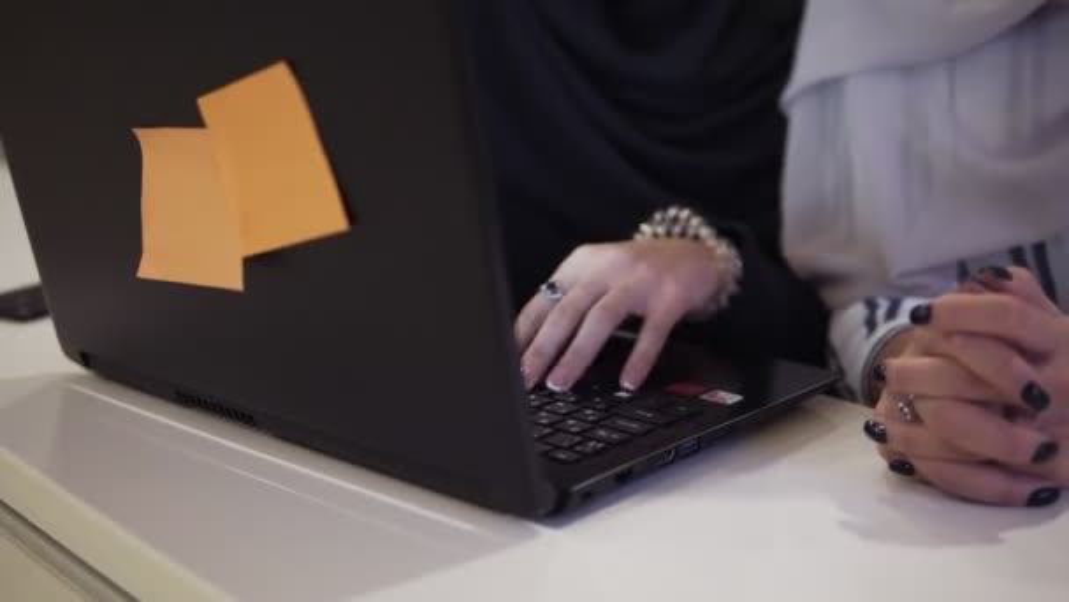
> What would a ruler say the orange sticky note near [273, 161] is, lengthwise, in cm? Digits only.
7.8
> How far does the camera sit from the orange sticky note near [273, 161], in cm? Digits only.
75.6
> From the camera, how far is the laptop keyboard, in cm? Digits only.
81.6
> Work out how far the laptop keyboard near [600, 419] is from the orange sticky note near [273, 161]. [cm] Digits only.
20.3
